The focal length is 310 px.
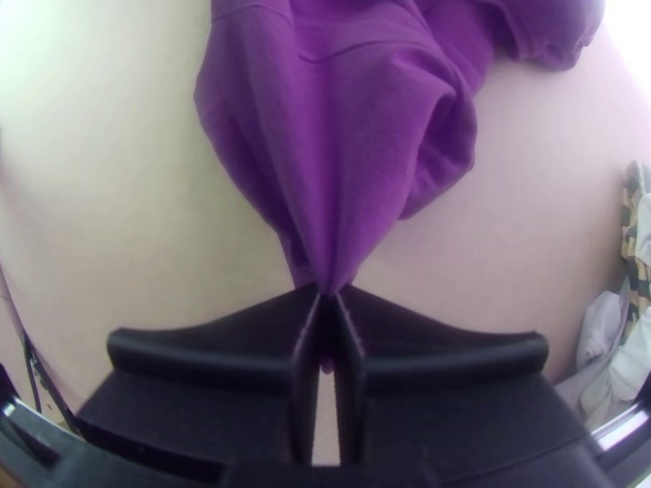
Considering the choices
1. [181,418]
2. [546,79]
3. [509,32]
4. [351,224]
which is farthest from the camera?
[546,79]

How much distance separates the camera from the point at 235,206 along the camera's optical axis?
0.166 meters

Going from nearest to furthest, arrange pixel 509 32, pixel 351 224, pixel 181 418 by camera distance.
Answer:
pixel 181 418 → pixel 351 224 → pixel 509 32

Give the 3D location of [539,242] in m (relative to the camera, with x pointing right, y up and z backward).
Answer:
(0.149, -0.003, -0.180)

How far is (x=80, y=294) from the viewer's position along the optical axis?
0.525ft

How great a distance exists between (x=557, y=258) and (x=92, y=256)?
32.0 centimetres

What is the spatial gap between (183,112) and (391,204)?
13.6 centimetres

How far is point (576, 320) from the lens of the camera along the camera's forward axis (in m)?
0.186

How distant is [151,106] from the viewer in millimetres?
159

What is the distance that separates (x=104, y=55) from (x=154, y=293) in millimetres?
177

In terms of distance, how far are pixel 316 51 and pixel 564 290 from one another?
0.768 ft

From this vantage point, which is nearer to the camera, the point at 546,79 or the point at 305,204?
the point at 305,204

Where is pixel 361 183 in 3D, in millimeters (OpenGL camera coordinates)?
(13, 22, -112)

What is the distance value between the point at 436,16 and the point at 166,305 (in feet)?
0.798

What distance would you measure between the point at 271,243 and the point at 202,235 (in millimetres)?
40

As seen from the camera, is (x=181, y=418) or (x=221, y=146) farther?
(x=221, y=146)

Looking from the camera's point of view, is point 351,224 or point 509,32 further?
point 509,32

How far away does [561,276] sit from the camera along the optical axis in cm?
18.3

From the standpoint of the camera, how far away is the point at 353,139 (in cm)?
11.6

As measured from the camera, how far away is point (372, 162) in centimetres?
11.2

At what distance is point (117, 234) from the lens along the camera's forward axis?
161 mm

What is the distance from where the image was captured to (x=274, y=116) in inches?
4.50

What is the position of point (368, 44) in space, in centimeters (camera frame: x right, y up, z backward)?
(2.1, 9.5, -12.6)
